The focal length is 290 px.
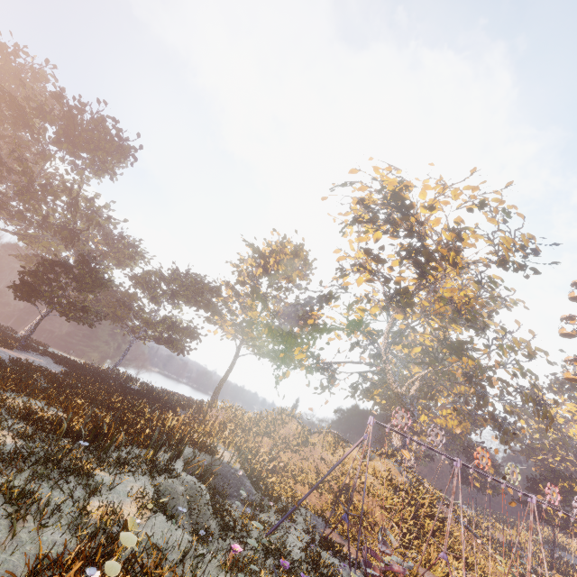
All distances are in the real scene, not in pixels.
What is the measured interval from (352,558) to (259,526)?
12736 mm

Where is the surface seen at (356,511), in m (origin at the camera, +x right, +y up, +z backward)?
(4.68, -15.34, -19.83)

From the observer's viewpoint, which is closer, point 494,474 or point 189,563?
point 189,563

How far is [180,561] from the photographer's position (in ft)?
19.4

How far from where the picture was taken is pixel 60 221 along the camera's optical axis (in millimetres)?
32938

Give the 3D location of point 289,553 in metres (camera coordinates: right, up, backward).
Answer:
(0.05, -10.15, -11.06)

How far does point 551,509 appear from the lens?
38.9 meters

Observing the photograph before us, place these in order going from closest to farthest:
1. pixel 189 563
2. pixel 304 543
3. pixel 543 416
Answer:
1. pixel 189 563
2. pixel 304 543
3. pixel 543 416

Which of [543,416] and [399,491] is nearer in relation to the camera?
[399,491]

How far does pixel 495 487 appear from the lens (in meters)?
48.9

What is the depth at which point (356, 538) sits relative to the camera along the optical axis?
1609 centimetres

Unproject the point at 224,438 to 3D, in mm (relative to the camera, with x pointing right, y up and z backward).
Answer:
(-5083, -11837, -22750)

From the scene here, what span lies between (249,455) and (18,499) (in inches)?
694

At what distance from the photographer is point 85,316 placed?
26.0m

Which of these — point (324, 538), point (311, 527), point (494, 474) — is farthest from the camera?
point (494, 474)

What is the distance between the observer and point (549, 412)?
28250 mm

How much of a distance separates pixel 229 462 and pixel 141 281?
33867mm

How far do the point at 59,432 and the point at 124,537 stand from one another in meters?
7.81

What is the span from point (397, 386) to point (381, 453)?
25.6 ft

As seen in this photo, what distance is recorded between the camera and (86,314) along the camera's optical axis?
24.2 m

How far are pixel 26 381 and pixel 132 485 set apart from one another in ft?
32.6

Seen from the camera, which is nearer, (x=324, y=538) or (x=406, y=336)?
(x=324, y=538)

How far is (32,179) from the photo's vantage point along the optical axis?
29469mm
